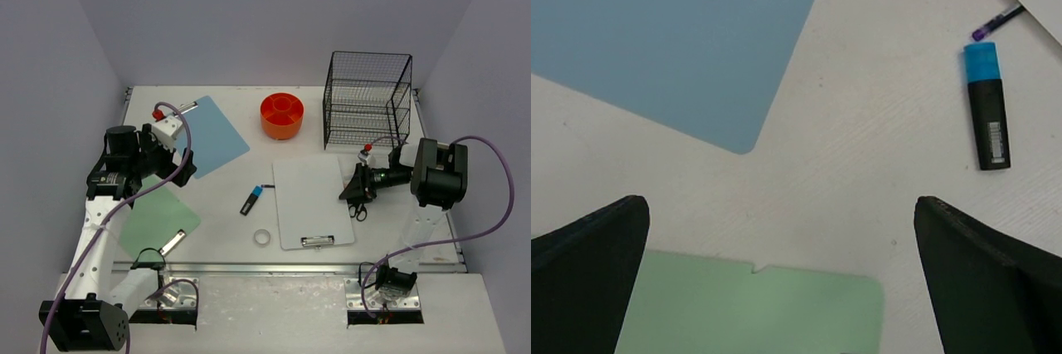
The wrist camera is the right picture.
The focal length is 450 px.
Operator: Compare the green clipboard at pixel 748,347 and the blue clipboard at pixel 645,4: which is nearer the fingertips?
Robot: The green clipboard
